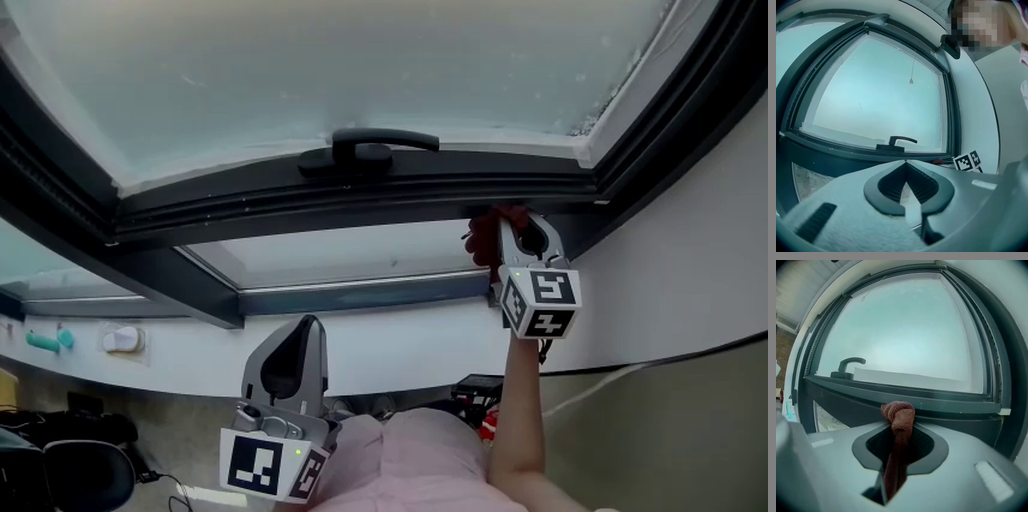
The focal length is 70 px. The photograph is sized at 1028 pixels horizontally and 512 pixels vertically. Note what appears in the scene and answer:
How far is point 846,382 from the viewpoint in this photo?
6.19 inches

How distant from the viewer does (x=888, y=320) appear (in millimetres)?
213

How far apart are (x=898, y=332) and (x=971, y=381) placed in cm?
24.1

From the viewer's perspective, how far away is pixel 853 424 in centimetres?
13.8

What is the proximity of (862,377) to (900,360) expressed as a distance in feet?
0.411

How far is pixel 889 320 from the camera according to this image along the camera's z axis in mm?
211

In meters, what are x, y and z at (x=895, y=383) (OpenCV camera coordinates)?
(-0.015, -0.006, 0.186)

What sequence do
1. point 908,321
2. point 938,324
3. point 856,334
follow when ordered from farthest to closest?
point 856,334 > point 908,321 > point 938,324

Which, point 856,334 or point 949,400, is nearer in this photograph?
point 949,400

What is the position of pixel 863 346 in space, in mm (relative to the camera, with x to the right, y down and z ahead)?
(-134, -136, 226)

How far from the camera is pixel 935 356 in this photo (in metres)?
0.170

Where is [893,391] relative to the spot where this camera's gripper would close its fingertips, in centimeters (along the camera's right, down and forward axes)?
(-0.9, -4.1, 1.5)

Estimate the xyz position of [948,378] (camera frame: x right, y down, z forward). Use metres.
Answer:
(0.109, -0.016, 0.159)

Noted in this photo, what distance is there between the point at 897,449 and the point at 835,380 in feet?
0.730

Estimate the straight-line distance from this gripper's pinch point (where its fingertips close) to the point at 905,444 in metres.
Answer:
0.037

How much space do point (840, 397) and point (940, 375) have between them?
0.796ft

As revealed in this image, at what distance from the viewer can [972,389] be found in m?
0.135

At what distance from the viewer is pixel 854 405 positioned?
0.428 feet

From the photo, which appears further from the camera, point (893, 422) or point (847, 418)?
point (847, 418)

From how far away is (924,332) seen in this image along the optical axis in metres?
0.180

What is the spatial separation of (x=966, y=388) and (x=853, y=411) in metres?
0.255

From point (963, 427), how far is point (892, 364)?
0.208 meters

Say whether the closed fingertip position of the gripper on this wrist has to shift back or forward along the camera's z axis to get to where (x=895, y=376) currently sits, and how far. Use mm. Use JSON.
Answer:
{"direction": "forward", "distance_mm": 82}

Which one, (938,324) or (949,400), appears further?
(938,324)

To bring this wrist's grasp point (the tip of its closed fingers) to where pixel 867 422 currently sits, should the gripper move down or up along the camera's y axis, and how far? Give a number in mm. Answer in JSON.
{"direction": "down", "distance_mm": 20}

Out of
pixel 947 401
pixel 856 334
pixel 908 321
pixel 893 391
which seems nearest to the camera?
pixel 947 401

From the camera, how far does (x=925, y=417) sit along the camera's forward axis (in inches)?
4.01
